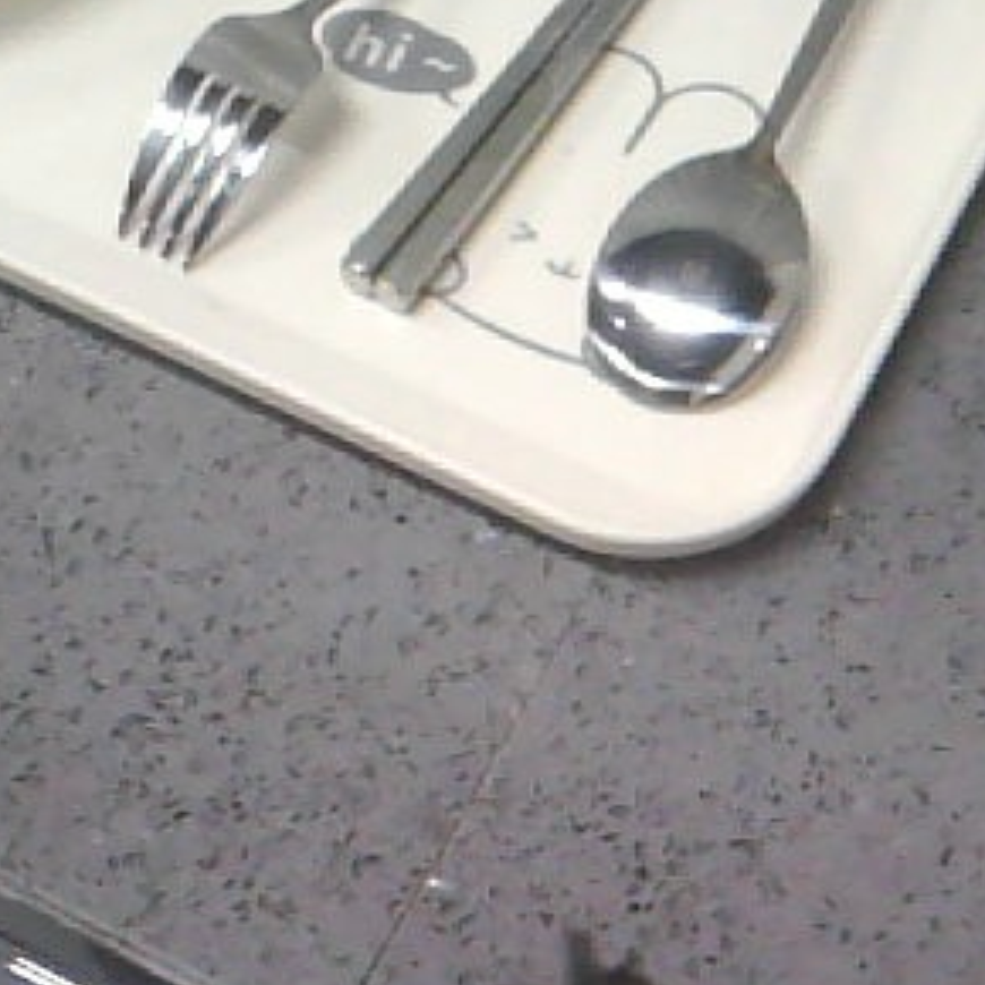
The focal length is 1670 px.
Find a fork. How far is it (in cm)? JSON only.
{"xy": [249, 69], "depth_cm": 30.4}
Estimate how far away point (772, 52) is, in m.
0.326
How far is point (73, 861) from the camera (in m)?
0.257
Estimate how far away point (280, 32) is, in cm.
31.1
